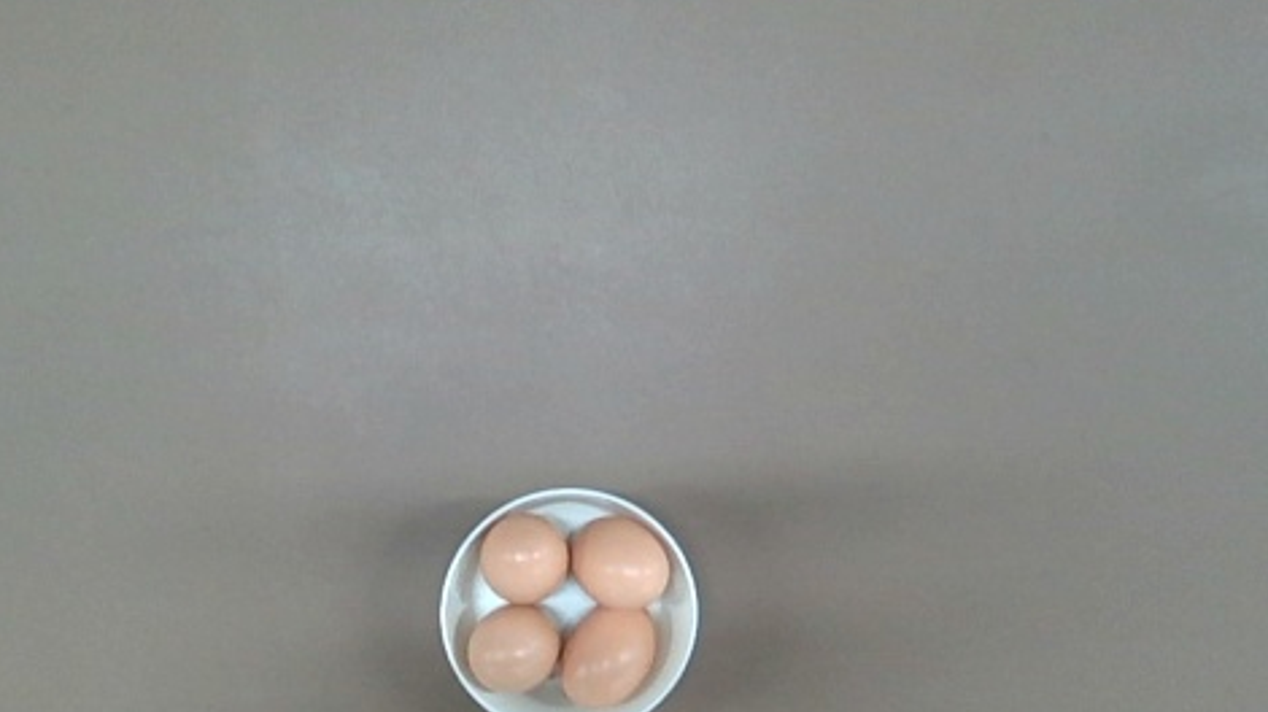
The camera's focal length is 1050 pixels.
The real-world width of the topmost egg at [524, 556] is close to 4.0 cm.
In camera coordinates, the topmost egg at [524, 556] has a depth of 47.8 cm.
